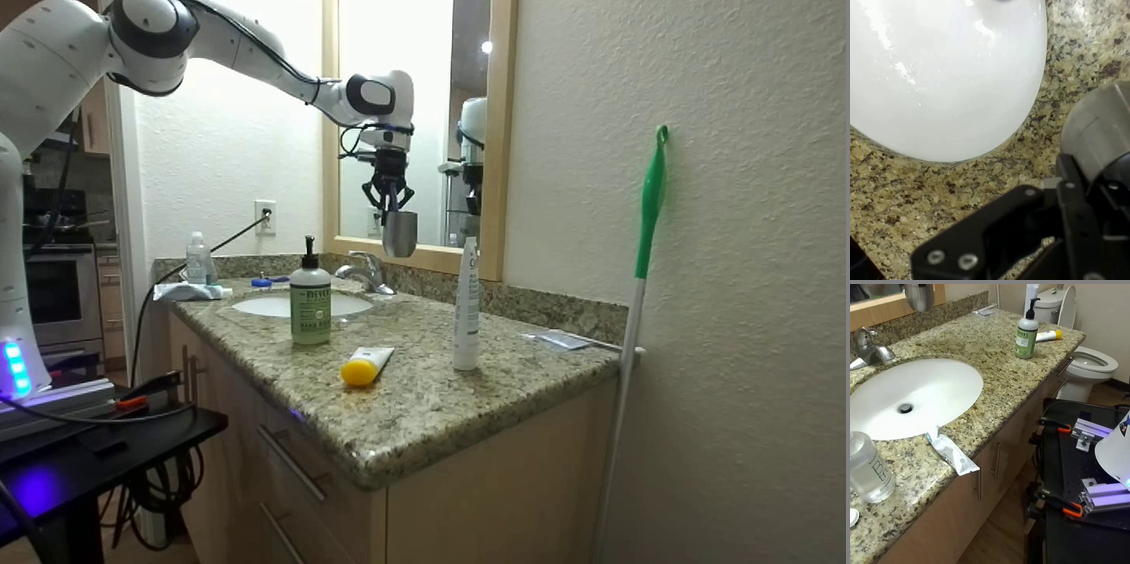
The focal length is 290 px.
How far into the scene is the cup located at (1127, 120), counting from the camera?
5.4 inches
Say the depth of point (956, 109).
16.0 inches
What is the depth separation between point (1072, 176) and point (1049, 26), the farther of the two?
7.6 inches
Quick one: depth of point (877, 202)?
18.0 inches
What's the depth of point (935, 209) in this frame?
17.4 inches
